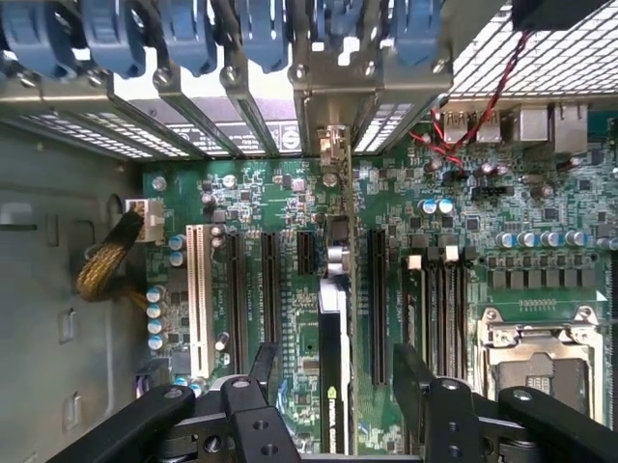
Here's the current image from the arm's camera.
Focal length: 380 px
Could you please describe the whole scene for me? The view looks down into an open metal computer case holding a green circuit board with several slots and many small components. Blue plastic parts and metal brackets line the top, with a bundled cable on the left and thin red wires at the upper right. Black gripper fingers reach in from the bottom edge.
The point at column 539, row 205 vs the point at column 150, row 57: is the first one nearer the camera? no
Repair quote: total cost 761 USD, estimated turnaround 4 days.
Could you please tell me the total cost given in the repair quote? The total cost in the quote is 761 USD.
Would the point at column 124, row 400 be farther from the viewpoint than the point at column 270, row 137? yes
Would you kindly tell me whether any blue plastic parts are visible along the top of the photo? Yes, there is a row of blue plastic parts along the top.
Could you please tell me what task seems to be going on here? Working inside a computer
